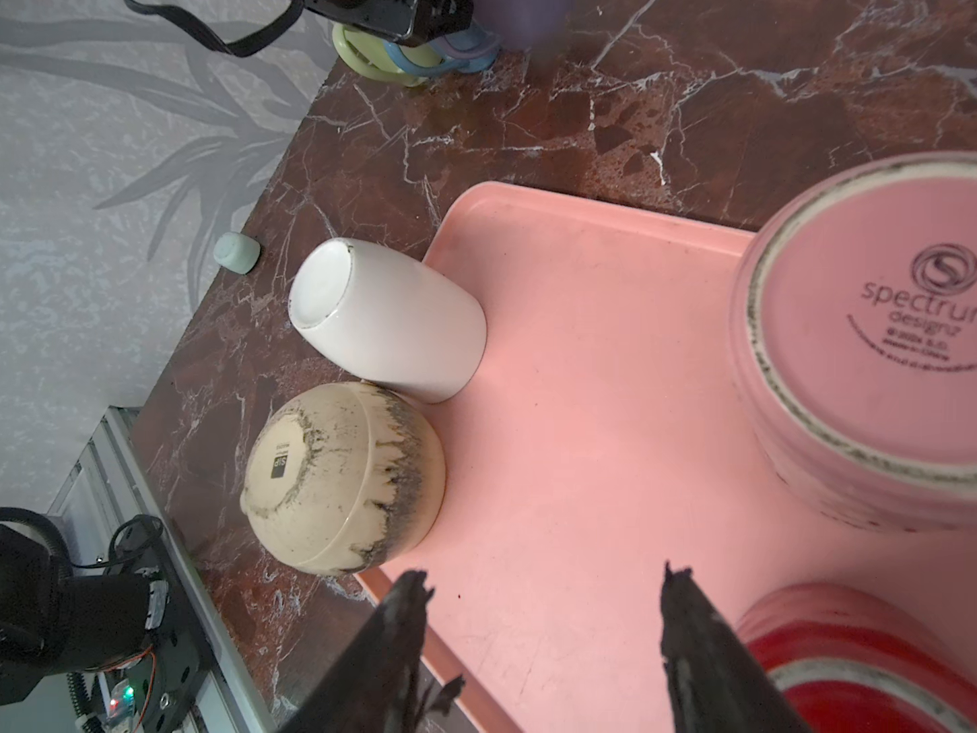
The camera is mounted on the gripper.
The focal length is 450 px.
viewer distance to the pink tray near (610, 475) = 24.3 cm
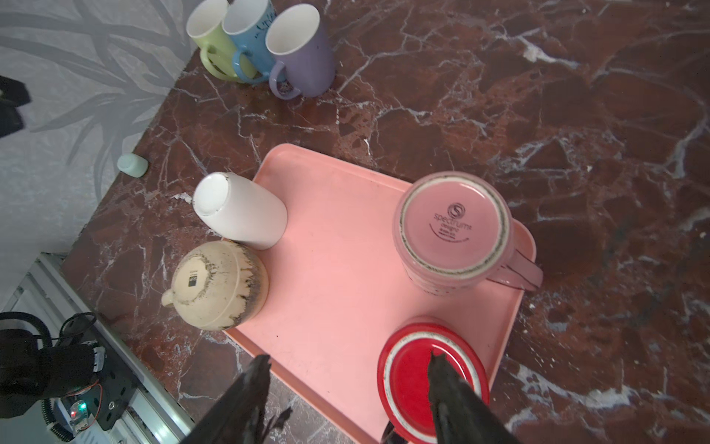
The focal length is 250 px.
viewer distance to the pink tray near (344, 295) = 31.4 cm
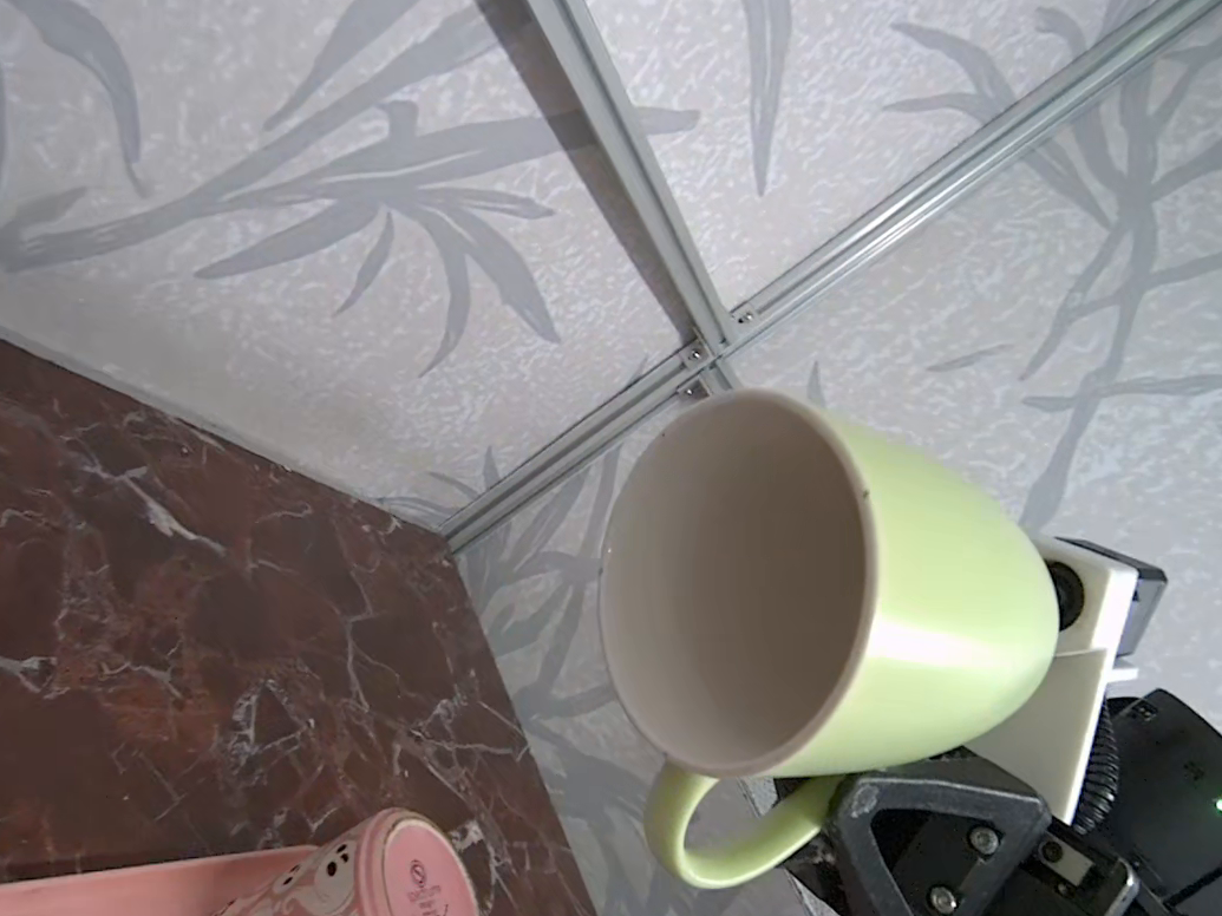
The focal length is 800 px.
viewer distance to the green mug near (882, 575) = 15.0 cm
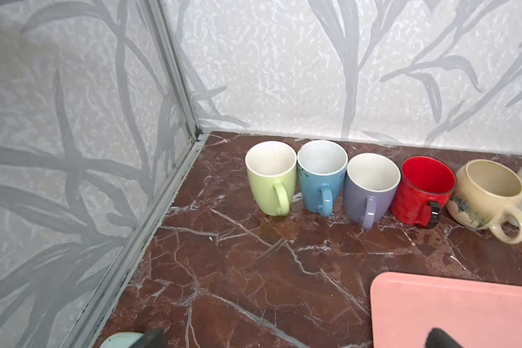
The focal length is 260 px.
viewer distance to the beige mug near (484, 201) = 39.4 cm
